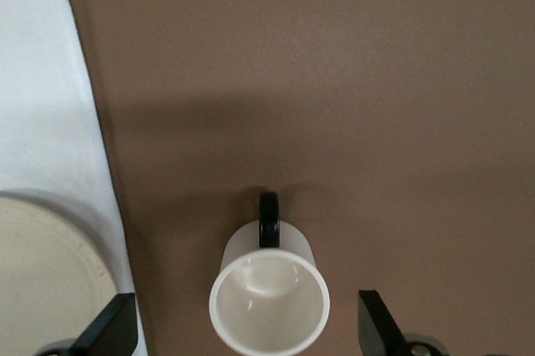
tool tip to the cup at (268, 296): 8.8in.
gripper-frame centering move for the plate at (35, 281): 8.6in left / 3.1in down.
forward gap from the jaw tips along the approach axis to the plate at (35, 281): 7.6in.
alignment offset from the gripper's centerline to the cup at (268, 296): 0.4in right / 3.9in down.
